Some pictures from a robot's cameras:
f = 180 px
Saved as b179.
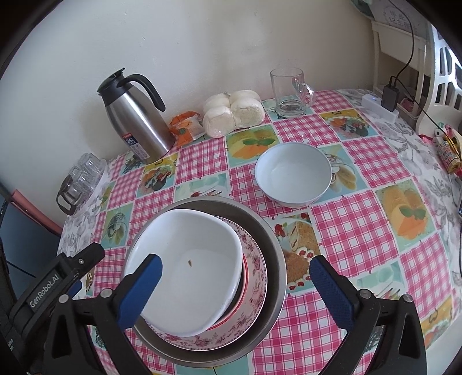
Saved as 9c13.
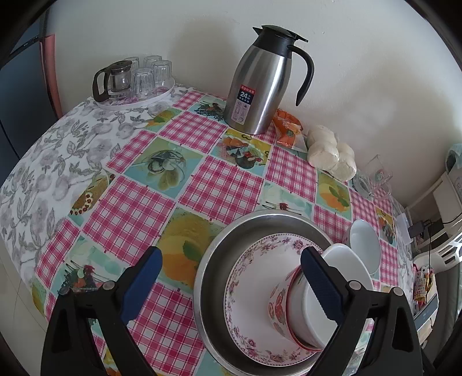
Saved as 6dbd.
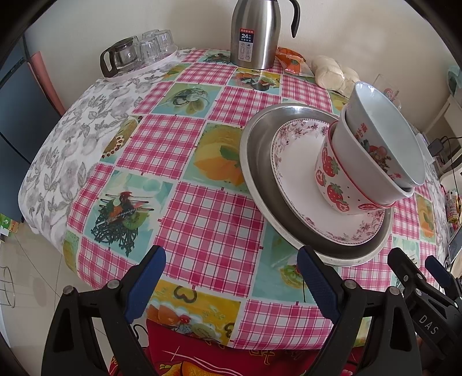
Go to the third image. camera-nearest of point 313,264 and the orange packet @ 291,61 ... point 313,264
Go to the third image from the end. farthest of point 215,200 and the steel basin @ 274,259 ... point 215,200
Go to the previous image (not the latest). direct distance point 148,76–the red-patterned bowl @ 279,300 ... 54.5 centimeters
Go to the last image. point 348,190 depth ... 13.8 centimeters
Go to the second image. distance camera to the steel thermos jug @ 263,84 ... 31.3 centimeters
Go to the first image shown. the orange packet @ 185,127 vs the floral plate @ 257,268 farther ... the orange packet
